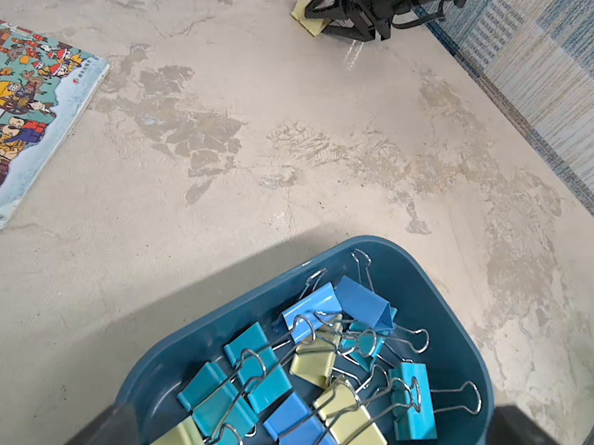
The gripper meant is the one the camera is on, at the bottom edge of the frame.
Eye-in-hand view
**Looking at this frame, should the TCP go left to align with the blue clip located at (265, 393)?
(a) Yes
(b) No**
(a)

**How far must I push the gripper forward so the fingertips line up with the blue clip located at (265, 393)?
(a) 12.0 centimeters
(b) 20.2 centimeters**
(a)

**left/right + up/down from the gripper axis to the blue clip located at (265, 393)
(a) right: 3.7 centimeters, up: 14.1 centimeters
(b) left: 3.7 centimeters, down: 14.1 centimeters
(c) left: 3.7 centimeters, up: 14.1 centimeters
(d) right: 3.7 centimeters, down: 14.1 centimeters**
(b)

